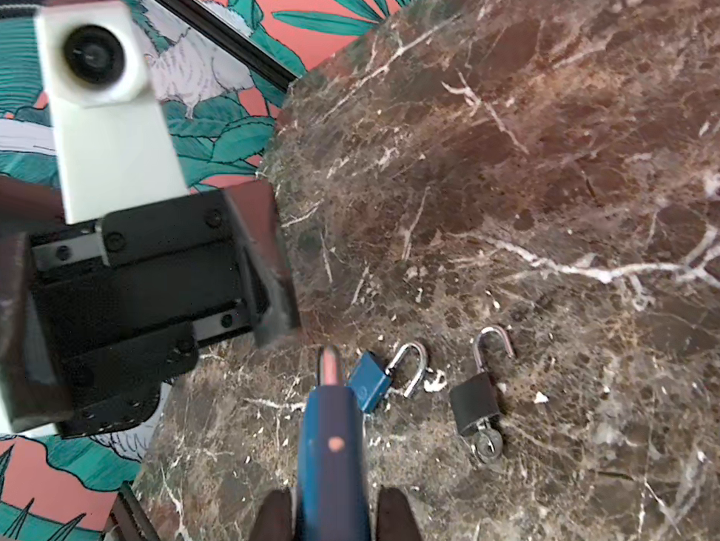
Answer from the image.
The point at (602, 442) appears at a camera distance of 28 centimeters.
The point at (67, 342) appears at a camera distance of 19 centimeters.
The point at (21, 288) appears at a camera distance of 14 centimeters.
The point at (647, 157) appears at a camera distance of 31 centimeters.
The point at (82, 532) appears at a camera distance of 76 centimeters.
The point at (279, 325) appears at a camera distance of 16 centimeters.
